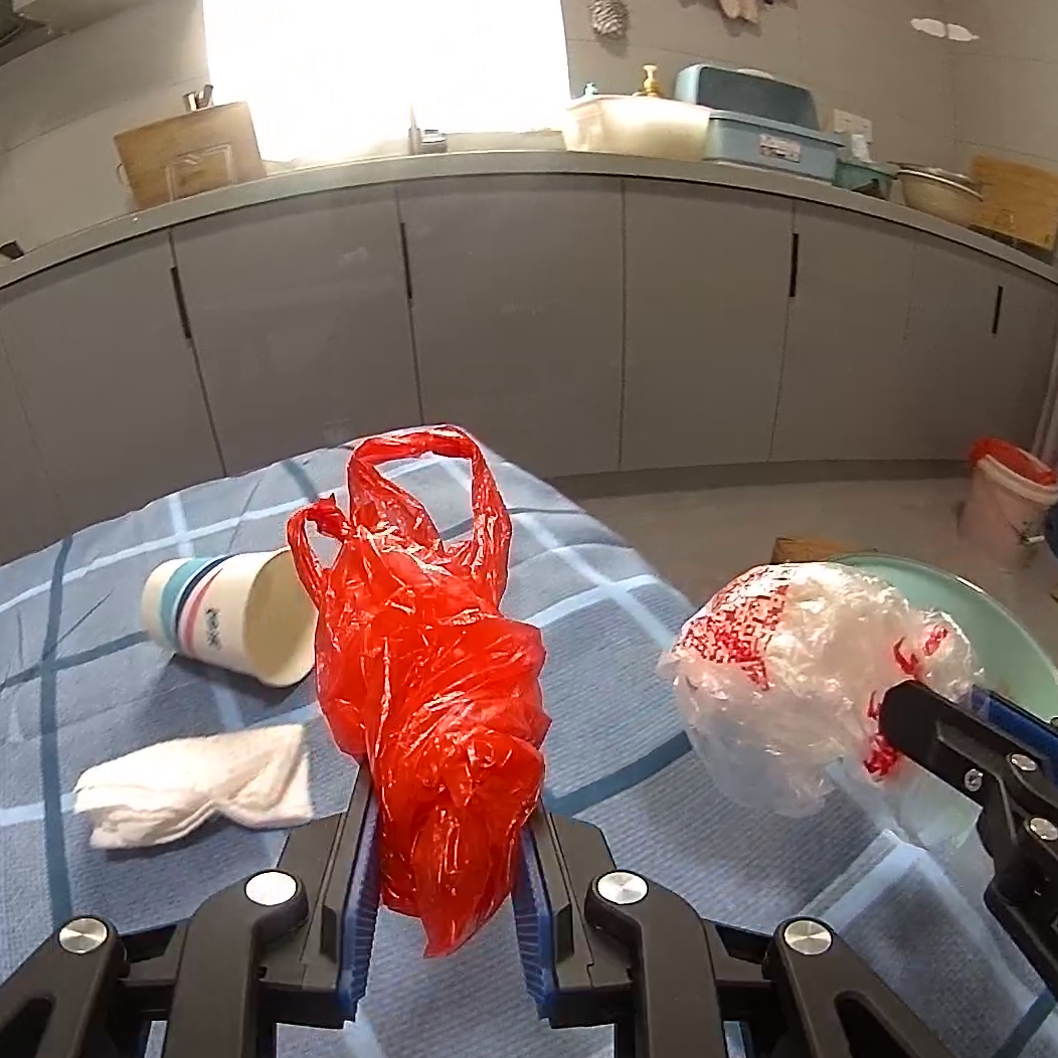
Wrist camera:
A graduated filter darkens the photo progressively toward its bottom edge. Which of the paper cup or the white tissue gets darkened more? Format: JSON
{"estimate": "the white tissue"}

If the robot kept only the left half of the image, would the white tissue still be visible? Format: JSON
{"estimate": "yes"}

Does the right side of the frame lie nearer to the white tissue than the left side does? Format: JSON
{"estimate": "no"}

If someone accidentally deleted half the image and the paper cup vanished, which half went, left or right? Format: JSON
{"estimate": "left"}

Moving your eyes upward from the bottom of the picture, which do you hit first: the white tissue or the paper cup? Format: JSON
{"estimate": "the white tissue"}

